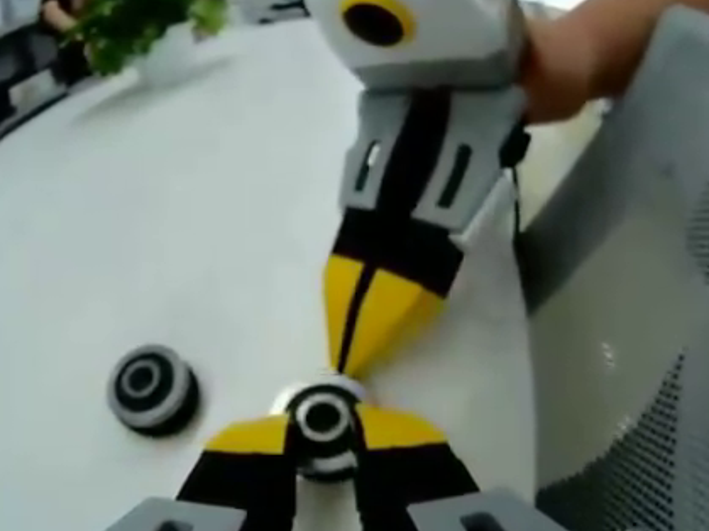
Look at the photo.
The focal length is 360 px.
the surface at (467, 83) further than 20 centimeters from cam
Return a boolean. false
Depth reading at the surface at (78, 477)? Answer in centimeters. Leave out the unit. 11
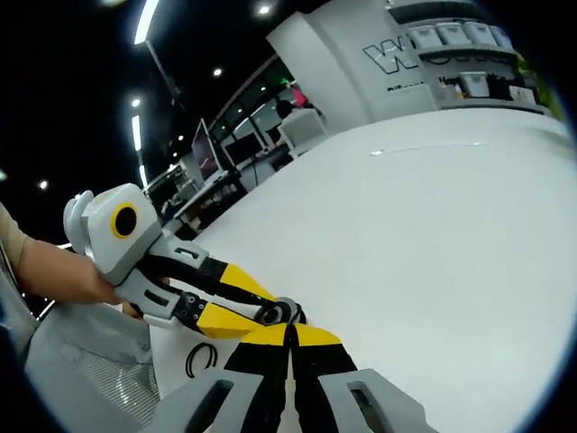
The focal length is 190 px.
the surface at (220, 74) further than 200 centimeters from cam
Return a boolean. true
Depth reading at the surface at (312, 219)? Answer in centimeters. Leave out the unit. 28
